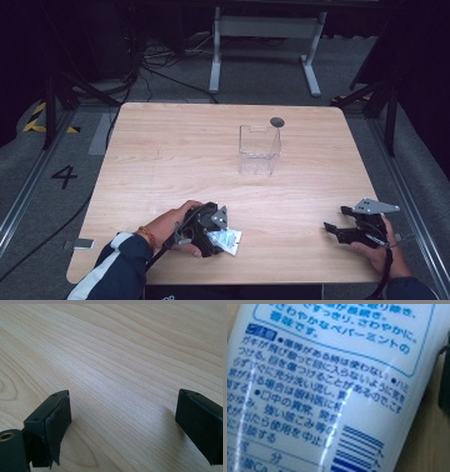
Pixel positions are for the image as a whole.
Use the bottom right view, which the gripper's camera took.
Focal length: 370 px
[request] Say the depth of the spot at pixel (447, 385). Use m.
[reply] Estimated at 0.093 m.
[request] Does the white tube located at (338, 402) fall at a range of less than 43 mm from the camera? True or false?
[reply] False.
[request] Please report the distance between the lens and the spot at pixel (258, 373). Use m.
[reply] Around 0.081 m.
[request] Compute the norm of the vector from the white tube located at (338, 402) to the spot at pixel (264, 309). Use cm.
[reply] It comes to 3.2 cm.
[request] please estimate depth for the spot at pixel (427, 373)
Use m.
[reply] 0.092 m, roughly.
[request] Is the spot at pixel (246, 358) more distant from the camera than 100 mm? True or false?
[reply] False.
